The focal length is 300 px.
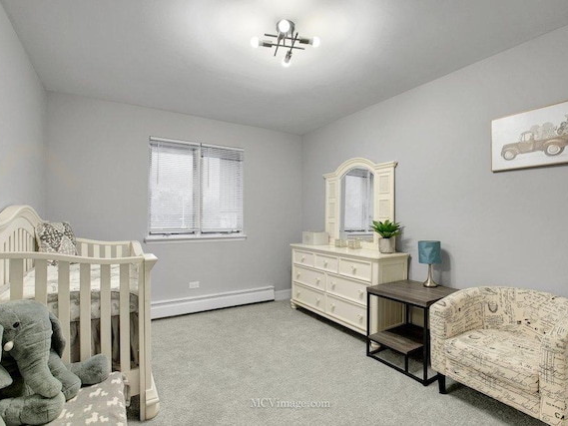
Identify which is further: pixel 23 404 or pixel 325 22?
pixel 325 22

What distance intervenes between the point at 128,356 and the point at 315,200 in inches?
124

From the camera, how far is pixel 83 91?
3165mm

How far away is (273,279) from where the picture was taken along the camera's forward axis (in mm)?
4470

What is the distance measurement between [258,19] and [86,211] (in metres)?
2.71

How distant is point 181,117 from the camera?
382 centimetres

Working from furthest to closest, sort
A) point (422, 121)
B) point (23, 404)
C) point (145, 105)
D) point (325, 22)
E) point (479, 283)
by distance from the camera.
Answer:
point (145, 105) → point (422, 121) → point (479, 283) → point (325, 22) → point (23, 404)

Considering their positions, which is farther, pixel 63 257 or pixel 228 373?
pixel 228 373

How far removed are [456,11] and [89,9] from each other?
229 centimetres

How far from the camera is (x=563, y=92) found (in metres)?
1.99

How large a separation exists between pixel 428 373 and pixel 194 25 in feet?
10.1

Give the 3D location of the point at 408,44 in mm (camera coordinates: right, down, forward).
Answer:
(927, -1250, 2208)

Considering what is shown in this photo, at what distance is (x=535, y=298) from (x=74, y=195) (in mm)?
4231

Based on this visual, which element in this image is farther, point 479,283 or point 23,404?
point 479,283

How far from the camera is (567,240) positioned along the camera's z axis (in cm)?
197

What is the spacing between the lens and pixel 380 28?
2030 millimetres

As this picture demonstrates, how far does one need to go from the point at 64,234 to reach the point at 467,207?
3.54 meters

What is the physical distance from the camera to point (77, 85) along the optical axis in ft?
9.92

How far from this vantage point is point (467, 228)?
2524 millimetres

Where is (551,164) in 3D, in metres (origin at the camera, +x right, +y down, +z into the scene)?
(1.85, -0.34, 2.03)

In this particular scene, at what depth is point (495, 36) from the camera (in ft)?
6.88

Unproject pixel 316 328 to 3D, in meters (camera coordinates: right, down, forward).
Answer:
(0.36, 1.26, 3.27)

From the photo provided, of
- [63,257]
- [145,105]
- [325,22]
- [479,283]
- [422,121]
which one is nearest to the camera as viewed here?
[63,257]
